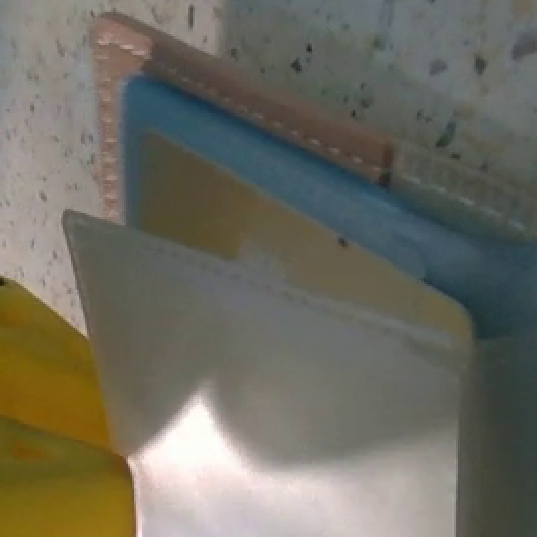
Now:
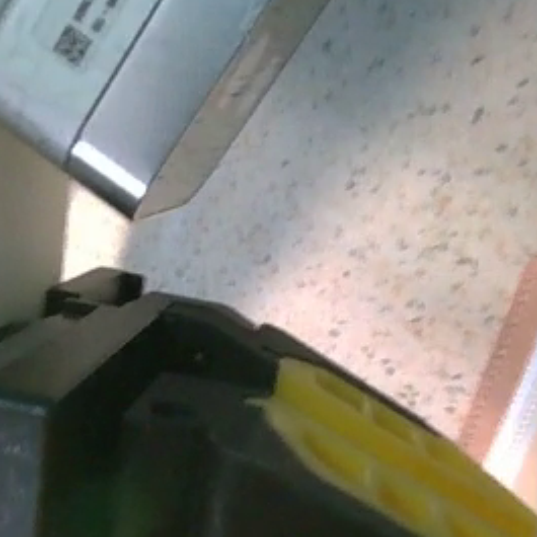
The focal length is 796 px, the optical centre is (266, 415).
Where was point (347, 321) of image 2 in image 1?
[47, 176]
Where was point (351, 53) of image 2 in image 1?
out of view
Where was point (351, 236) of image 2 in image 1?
[23, 50]
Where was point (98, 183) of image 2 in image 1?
moved
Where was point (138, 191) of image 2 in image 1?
moved
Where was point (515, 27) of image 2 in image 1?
out of view
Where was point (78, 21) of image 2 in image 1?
out of view
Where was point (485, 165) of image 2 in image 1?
out of view
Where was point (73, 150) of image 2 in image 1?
out of view
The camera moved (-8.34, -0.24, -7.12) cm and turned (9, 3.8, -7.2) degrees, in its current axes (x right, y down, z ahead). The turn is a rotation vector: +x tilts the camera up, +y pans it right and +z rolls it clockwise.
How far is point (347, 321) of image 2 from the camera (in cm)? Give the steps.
Same point in image 1: (47, 176)
Lens distortion: small
With the camera's turn undone = (47, 176) rotated by (-9, -3.8, 7.2) degrees = (22, 276)
Disparity in x = 22 - 347 = -325 px
Pixels from centre = 22 - 266 = -244 px
Depth = (focal length * move right - pixels from centre * move ahead) / disparity = (796 * (-8.34) - (-244) * (-7.12)) / (-325) = (-6638.64 - 1737.28) / (-325) = -8375.92 / (-325) = 25.8 cm
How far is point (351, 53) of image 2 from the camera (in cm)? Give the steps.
Same point in image 1: out of view, so can't triangulate
Estimated depth: about 24.6 cm
